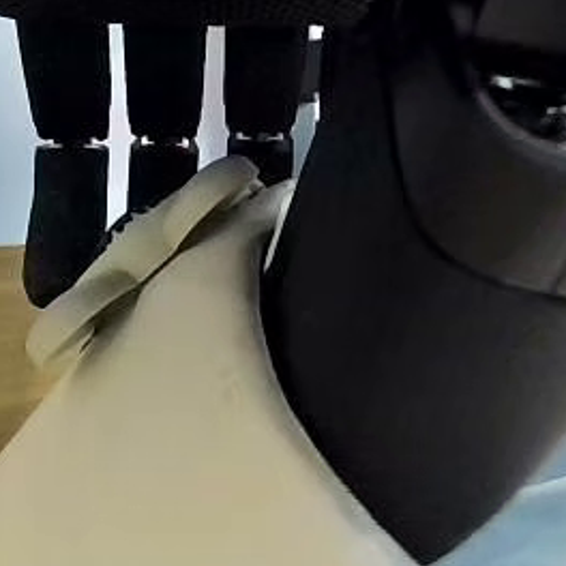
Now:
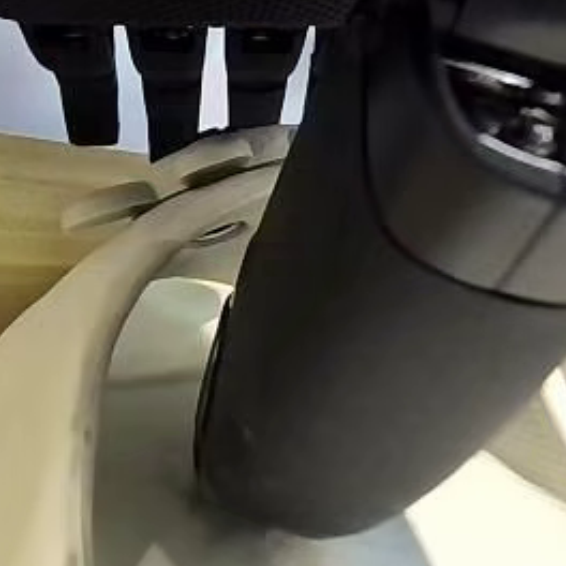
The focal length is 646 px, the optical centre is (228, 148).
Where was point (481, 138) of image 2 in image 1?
moved
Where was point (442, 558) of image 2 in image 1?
out of view
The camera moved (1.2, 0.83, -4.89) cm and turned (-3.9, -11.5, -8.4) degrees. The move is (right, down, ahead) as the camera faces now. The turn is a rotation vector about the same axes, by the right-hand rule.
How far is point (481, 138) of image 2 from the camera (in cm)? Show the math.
In image 1: it moved, so can't triangulate
Estimated depth ≈ 5.2 cm
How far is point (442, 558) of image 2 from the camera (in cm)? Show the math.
In image 1: out of view, so can't triangulate
Estimated depth ≈ 10.4 cm
